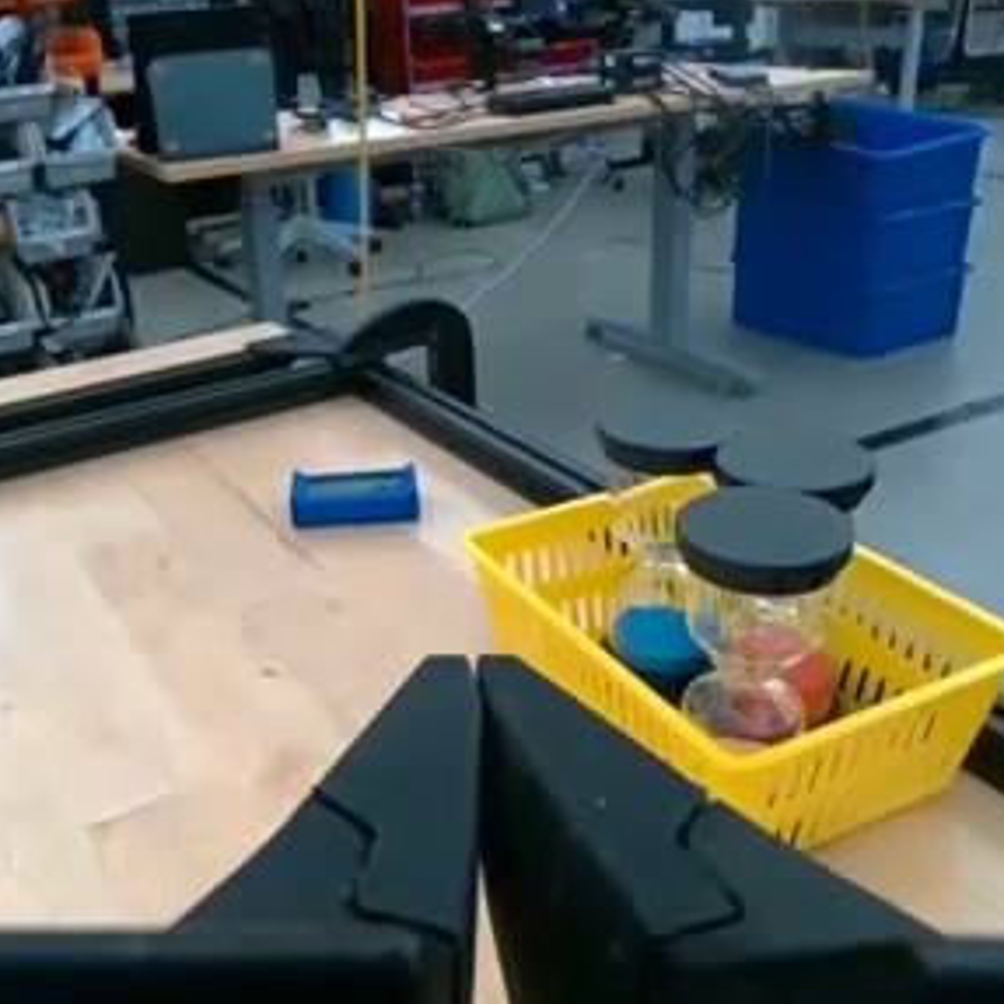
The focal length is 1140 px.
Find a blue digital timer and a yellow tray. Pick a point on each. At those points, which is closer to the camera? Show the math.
Blue digital timer: at (358, 498), depth ≈ 54.4 cm
Yellow tray: at (918, 725), depth ≈ 31.5 cm
Compare the depths: 31.5 < 54.4
Answer: yellow tray
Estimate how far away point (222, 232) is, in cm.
395.8
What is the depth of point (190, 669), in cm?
44.7
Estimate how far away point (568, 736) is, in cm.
8.5
